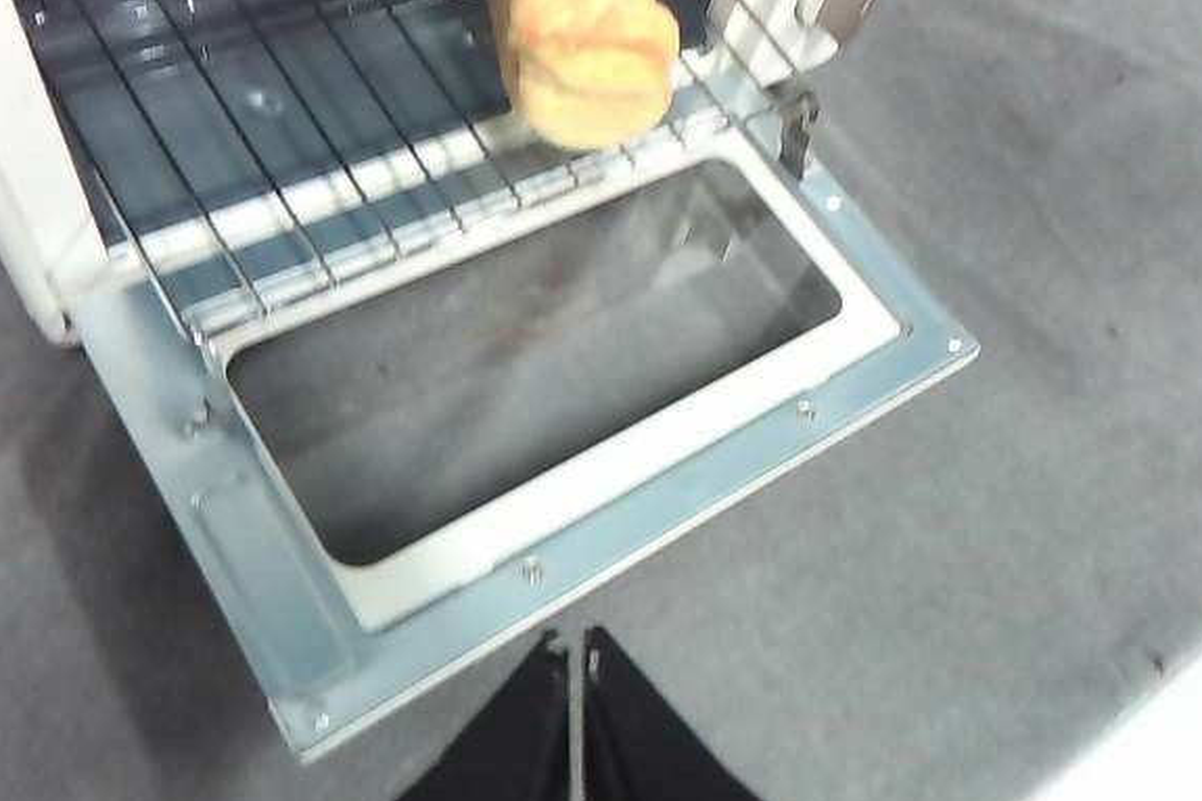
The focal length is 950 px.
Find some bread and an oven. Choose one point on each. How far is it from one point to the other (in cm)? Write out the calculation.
Bread: pixel (588, 40), depth ≈ 30.8 cm
Oven: pixel (433, 364), depth ≈ 37.4 cm
Offset in the image plane ≈ 11.7 cm
Depth offset = 37.4 - 30.8 = 6.6 cm
Total distance = √(offset in the image plane² + depth offset²) = √(11.7² + 6.6²) = 13.4 cm
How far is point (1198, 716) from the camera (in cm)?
37.4
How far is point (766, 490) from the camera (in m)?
0.380
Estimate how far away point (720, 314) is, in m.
0.414
